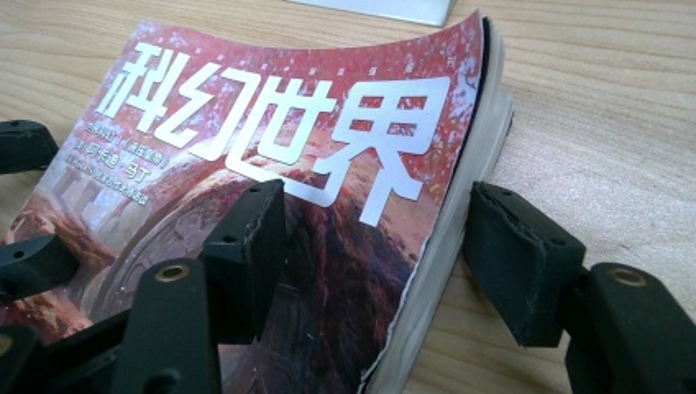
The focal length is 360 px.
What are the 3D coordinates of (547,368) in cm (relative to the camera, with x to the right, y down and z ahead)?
(5.4, 4.7, 9.6)

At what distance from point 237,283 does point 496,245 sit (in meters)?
0.056

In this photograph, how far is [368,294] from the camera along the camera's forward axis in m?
0.094

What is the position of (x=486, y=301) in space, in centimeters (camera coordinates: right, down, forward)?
(4.1, 3.1, 10.5)

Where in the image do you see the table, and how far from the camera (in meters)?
(608, 123), 0.109 meters

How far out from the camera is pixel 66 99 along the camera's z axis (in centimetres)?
19.1

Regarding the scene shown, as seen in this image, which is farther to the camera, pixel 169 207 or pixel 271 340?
pixel 169 207

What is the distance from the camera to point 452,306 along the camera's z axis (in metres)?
0.107

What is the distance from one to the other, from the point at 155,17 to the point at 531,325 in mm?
219

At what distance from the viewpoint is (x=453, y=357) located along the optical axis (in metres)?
0.103

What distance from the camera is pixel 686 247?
0.311 feet

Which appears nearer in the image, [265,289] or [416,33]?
[265,289]

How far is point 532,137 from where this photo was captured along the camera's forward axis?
0.114 meters

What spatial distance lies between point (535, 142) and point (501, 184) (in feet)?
0.058

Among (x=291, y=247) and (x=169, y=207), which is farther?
(x=169, y=207)

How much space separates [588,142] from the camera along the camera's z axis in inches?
4.30

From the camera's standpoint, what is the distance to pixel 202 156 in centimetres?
14.1
